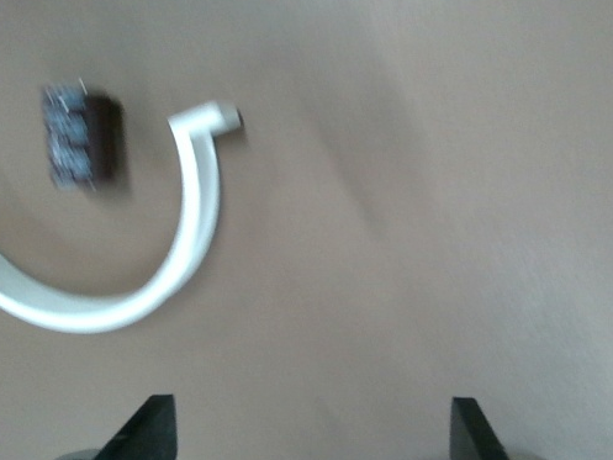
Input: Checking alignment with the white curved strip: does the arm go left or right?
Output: left
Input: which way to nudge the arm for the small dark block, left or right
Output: left
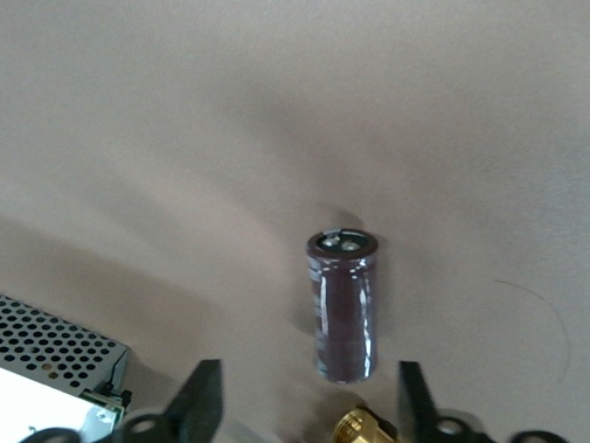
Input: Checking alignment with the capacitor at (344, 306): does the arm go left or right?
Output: right
